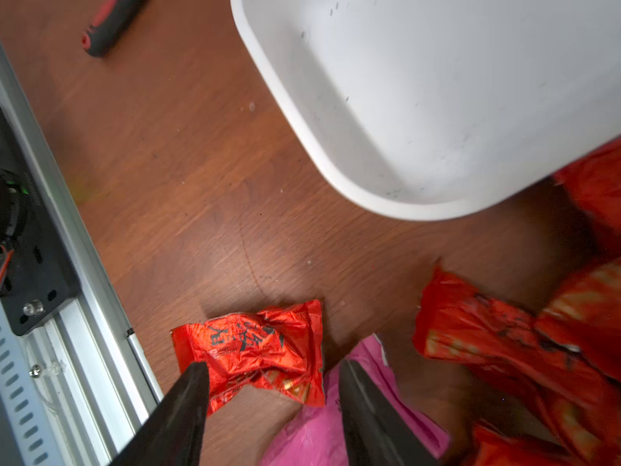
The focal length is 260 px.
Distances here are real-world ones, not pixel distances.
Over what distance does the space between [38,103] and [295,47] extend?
0.777ft

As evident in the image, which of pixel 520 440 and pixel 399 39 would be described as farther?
pixel 399 39

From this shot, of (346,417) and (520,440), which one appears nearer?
(346,417)

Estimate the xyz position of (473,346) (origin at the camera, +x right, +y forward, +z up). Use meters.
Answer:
(0.075, 0.135, -0.050)

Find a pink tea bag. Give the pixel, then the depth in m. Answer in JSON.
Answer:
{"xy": [317, 435], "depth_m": 0.139}

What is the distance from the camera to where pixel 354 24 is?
0.176 m

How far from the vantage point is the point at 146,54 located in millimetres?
192

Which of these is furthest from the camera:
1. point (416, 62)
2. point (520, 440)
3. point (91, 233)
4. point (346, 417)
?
point (91, 233)

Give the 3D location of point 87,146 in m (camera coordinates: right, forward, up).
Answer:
(-0.188, 0.196, 0.068)

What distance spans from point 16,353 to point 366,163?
0.318 metres

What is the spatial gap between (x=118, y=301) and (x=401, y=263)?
212 mm

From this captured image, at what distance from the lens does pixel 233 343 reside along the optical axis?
15.2 cm

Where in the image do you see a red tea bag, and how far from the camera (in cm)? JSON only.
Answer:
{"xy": [257, 346], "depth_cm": 15.0}

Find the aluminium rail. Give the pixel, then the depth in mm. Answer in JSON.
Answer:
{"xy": [84, 282], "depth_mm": 189}

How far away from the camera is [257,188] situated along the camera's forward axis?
7.09 inches

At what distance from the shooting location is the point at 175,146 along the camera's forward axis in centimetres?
18.8

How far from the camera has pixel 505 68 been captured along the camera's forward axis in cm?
16.6

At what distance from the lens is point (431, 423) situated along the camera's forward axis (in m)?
0.133

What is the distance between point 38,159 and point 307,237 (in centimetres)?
24.6

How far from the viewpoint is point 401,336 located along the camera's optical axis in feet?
0.551
